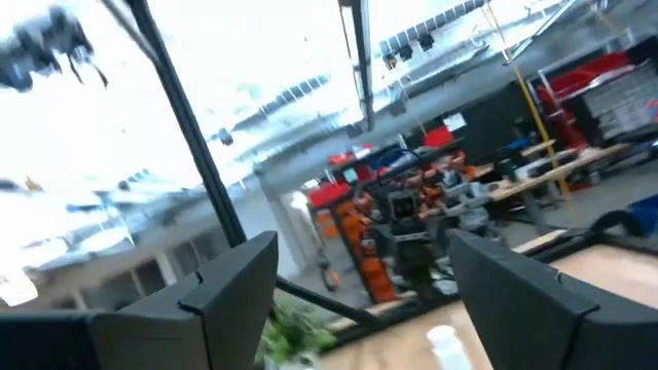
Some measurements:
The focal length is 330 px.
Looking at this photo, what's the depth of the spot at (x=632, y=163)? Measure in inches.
The spot at (x=632, y=163) sits about 156.2 inches away.
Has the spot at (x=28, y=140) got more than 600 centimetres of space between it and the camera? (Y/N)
N
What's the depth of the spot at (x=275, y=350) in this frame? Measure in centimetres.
About 60.5 centimetres.
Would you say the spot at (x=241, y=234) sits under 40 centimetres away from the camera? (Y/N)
N
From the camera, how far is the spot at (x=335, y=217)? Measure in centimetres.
Looks like 272.3 centimetres.
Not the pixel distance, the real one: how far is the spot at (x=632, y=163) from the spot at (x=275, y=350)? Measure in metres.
I'd say 5.071 metres.
